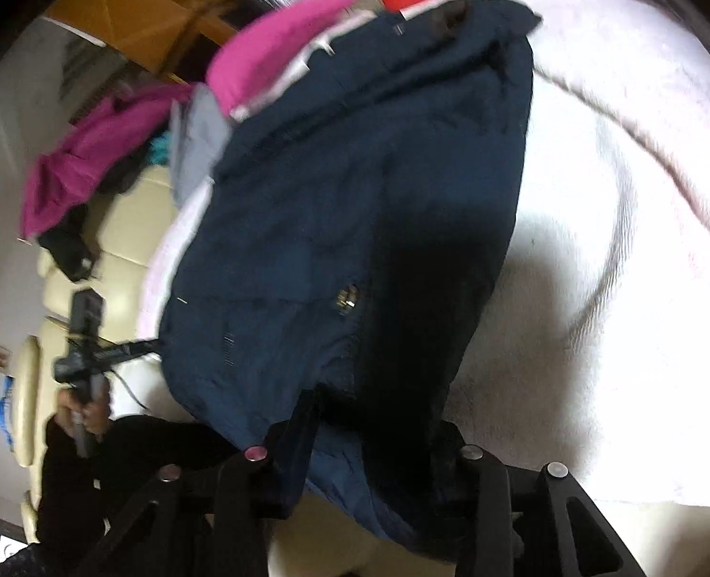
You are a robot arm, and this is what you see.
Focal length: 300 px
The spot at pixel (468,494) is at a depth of 0.060 meters.
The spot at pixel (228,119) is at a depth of 0.616 meters.
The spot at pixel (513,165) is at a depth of 0.135 meters.
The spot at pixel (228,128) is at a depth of 0.614 meters.
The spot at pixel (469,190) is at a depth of 0.138 meters.
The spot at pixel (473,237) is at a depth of 0.132 meters.
